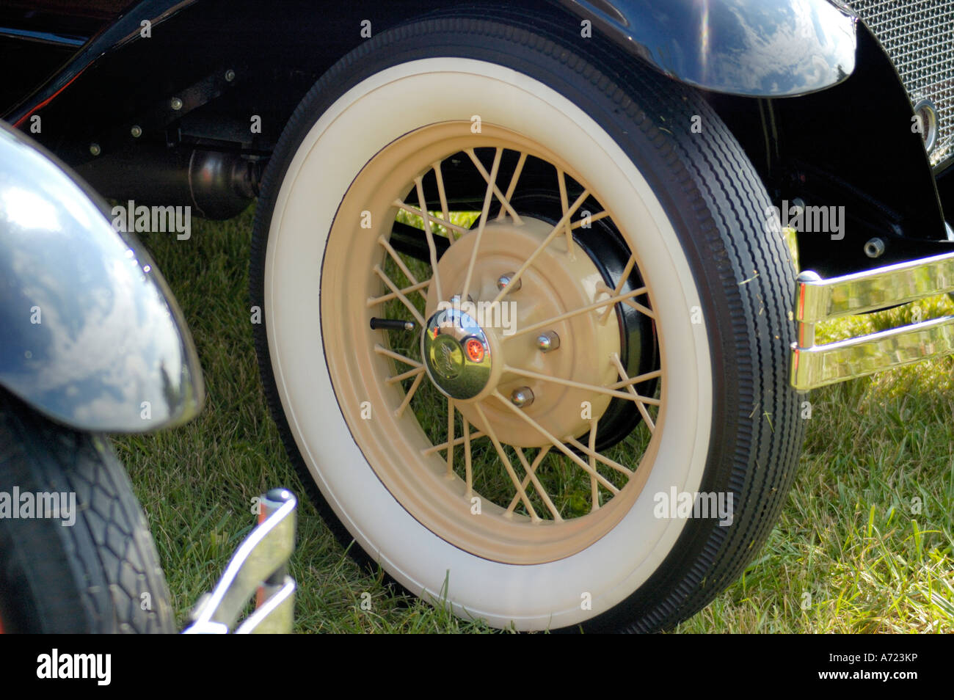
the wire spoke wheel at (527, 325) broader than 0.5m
yes
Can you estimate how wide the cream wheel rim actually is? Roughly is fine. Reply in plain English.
I'd say 0.5m.
